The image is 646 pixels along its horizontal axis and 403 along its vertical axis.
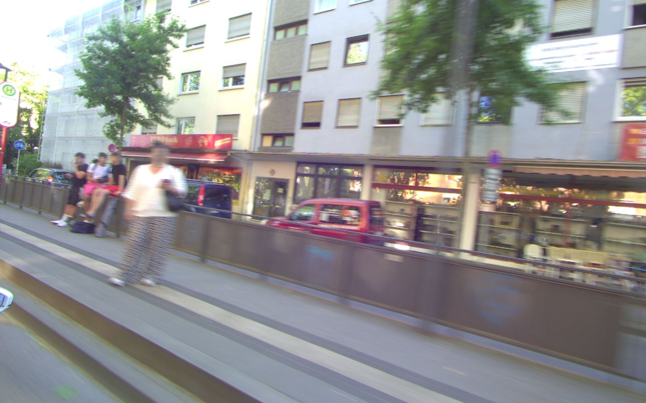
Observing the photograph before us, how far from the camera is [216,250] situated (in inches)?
225

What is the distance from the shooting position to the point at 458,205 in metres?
8.39

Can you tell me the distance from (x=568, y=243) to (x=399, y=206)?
235 inches

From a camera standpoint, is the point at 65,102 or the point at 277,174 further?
the point at 65,102

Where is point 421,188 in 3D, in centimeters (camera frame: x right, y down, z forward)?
(385, -82, 1315)

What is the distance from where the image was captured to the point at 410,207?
14.0m

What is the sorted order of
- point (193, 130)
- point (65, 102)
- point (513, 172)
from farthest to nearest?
point (65, 102), point (193, 130), point (513, 172)

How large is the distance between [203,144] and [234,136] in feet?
5.87

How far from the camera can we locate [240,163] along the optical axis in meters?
18.4

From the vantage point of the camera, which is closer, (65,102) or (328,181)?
(328,181)

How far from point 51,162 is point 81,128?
5.50 metres

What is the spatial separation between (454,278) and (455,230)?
5.10m

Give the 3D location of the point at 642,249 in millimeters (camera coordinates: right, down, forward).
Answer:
(9771, 1159, 10189)

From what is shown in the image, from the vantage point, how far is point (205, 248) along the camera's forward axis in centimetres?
585

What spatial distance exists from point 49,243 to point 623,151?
13.4 metres

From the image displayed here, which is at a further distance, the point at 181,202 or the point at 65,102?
the point at 65,102

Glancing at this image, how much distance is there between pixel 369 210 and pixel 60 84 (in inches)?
1277

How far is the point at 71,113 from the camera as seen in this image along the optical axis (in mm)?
27179

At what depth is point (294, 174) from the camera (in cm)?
1646

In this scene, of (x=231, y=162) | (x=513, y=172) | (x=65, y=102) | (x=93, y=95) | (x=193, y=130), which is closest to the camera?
(x=513, y=172)

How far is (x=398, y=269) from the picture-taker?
4037 mm

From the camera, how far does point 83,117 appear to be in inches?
1022

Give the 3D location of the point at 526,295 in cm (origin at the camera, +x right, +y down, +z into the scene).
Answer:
(205, 83, 337)
